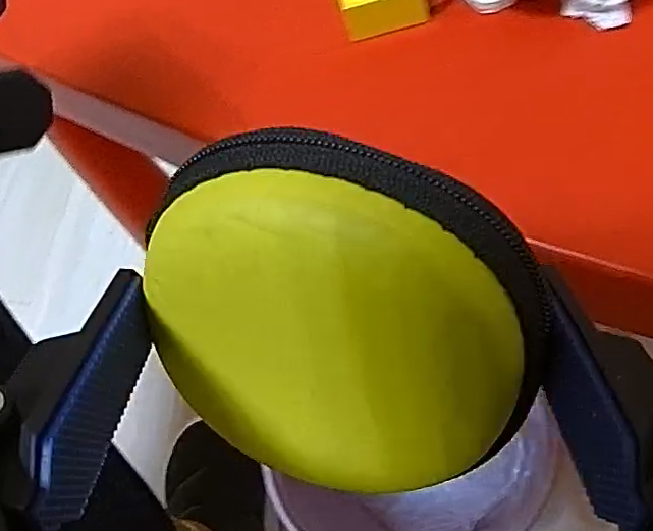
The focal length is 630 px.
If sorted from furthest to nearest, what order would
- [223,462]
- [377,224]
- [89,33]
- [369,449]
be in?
[223,462], [89,33], [369,449], [377,224]

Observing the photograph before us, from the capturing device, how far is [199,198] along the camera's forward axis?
98 millimetres

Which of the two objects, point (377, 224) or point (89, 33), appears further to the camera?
point (89, 33)

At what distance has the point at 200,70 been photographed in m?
0.250

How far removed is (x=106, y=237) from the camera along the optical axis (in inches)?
32.62

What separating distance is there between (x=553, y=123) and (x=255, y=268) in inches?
5.66

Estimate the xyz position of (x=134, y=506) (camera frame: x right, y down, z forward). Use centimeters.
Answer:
(-13.6, 18.1, 42.1)

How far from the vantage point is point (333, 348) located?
0.322 ft

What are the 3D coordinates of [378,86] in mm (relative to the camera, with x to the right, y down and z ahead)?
(19, -66, 224)

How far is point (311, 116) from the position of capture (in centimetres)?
22.6

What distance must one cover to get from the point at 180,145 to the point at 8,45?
0.141 m

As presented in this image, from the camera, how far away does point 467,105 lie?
0.692 feet

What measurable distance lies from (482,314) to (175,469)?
23.87 inches

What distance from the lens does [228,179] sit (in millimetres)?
96

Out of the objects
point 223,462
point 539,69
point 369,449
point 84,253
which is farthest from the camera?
point 84,253

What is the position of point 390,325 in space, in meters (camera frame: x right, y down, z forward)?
(0.009, 0.009, 0.094)

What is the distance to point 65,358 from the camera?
9.1cm

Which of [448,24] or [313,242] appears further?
[448,24]

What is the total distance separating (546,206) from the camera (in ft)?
0.622

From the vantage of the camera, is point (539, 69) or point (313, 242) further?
point (539, 69)

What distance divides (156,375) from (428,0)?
60.2cm

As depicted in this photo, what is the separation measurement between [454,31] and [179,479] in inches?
21.28

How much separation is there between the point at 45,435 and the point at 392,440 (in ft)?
0.187
